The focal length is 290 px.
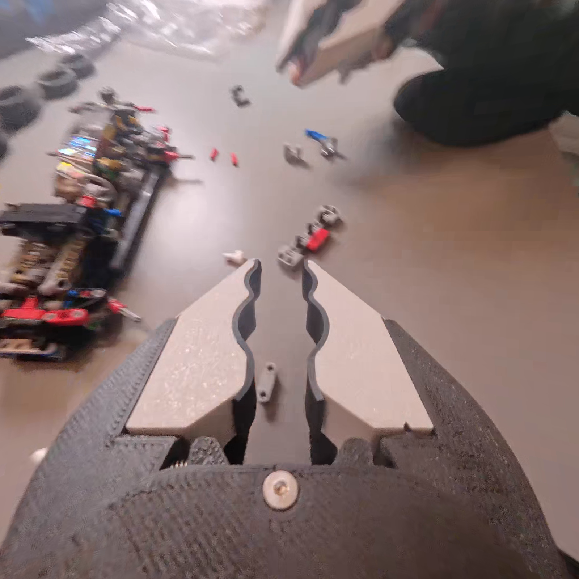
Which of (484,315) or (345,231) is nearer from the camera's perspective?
(484,315)

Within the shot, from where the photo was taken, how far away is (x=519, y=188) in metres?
0.277

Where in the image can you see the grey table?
(443, 281)

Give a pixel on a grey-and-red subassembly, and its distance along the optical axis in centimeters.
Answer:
(311, 238), 23.0 centimeters

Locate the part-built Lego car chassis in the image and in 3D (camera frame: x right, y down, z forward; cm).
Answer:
[78, 229], at (-13.5, -3.8, 18.2)

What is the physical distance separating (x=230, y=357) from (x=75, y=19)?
629mm

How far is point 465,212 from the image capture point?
0.852 ft

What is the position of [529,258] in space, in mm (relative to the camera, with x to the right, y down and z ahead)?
(188, -24, 235)

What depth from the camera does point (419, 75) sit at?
344 millimetres

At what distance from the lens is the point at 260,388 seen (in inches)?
6.82

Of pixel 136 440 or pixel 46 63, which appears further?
pixel 46 63

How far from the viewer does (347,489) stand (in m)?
0.050

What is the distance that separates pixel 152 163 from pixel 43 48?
1.071 feet

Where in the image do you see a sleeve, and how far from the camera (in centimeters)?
(499,56), 28.8 centimeters

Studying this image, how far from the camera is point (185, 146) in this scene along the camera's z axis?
0.301 m

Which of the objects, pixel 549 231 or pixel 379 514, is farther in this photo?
pixel 549 231

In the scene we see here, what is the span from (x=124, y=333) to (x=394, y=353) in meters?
0.180

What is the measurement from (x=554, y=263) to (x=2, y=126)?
1.795 feet

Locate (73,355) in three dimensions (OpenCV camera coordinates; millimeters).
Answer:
(-141, 43, 185)

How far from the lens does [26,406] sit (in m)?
0.169

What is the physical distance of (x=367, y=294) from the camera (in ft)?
0.706
